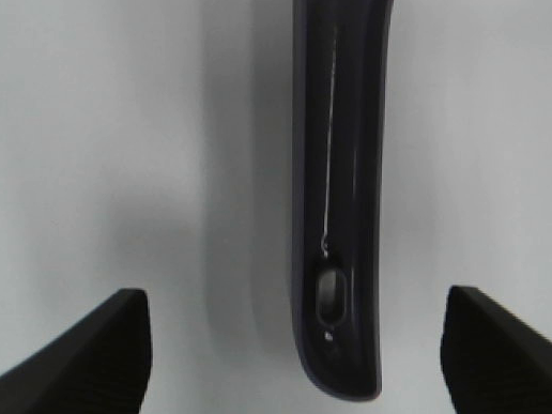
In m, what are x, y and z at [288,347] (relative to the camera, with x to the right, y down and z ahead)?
(0.005, 0.053, 0.202)

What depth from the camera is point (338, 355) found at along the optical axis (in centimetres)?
19.7

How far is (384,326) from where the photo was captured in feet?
0.671

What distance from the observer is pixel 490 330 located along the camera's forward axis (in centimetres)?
9.6

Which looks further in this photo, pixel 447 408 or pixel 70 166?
pixel 447 408

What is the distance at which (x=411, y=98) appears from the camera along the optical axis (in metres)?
0.195

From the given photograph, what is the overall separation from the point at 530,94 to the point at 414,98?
46 mm

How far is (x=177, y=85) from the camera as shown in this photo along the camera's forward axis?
0.185 m

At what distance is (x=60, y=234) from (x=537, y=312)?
0.184 meters

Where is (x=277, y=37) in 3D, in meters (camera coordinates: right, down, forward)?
(0.001, -0.060, 0.186)

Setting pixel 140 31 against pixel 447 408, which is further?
pixel 447 408

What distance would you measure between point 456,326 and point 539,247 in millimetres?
116

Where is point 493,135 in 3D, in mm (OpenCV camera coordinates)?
(84, -28, 200)

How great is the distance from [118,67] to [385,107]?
9.6cm

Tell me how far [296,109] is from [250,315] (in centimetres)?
7.8

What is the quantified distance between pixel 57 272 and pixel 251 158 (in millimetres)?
78

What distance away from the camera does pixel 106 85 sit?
0.182 meters

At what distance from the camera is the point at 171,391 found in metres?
0.199

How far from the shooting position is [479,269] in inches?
8.11

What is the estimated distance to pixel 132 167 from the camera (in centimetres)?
18.7
